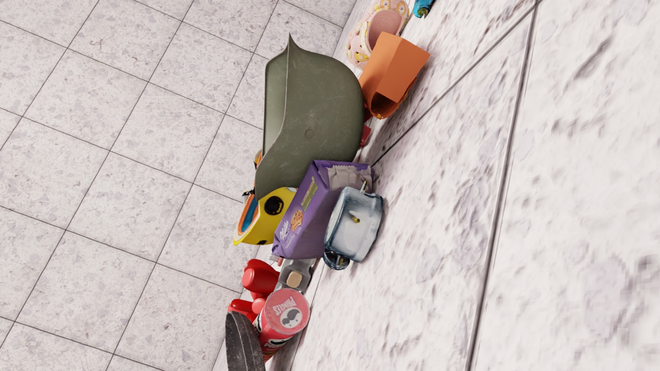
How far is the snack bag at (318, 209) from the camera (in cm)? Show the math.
Opposite edges: (349, 162), (297, 259)
True span ~ 16.3 cm
Span in the image = sqrt((349 - 297)**2 + (259 - 162)**2) = 110 px
Focal length ~ 470 px
Depth = focal length * true span / span in the image = 470 * 16.3 / 110 = 69.6 cm
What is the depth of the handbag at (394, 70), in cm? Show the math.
Opposite edges: (412, 43), (372, 115)
True span ~ 12.5 cm
Span in the image = sqrt((412 - 372)**2 + (115 - 43)**2) = 82 px
Depth = focal length * true span / span in the image = 470 * 12.5 / 82 = 71.6 cm
